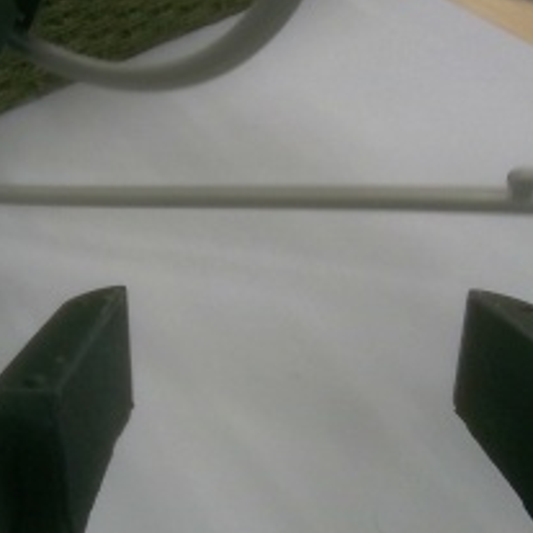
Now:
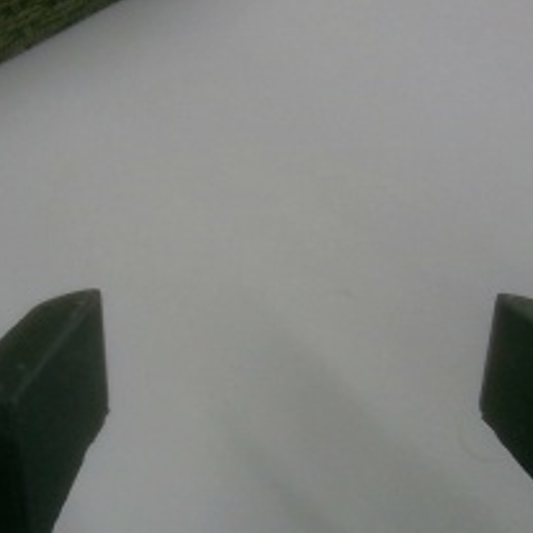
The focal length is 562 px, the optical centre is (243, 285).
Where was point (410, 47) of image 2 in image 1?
[382, 147]
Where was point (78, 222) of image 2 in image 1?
[67, 280]
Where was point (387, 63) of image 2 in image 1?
[359, 159]
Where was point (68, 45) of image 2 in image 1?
[75, 99]
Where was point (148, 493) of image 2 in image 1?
out of view
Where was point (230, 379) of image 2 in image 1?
[184, 446]
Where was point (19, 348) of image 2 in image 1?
on the gripper
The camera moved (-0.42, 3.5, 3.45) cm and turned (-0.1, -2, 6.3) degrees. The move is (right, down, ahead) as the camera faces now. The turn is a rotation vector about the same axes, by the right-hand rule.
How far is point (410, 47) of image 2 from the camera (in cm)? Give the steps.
Same point in image 1: (382, 147)
Lens distortion: small
Corrected for the turn = (382, 147) rotated by (0.1, 2, -6.3) degrees = (387, 129)
Disparity in y = 129 − 47 = 82 px
Pixels from centre = 129 − 285 = -156 px
Depth = (focal length × move down − pixels from centre × move ahead) / disparity = (562 × 3.5 − (-156) × 3.45) / 82 = (1967 − (-538.2)) / 82 = 2505.2 / 82 = 30.6 cm
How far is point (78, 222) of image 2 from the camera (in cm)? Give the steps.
Same point in image 1: (67, 280)
Lens distortion: small
Corrected for the turn = (67, 280) rotated by (0.1, 2, -6.3) degrees = (89, 297)
Disparity in y = 297 − 222 = 75 px
Pixels from centre = 297 − 285 = 12 px
Depth = (focal length × move down − pixels from centre × move ahead) / disparity = (562 × 3.5 − 12 × 3.45) / 75 = (1967 − 41.4) / 75 = 1925.6 / 75 = 25.7 cm
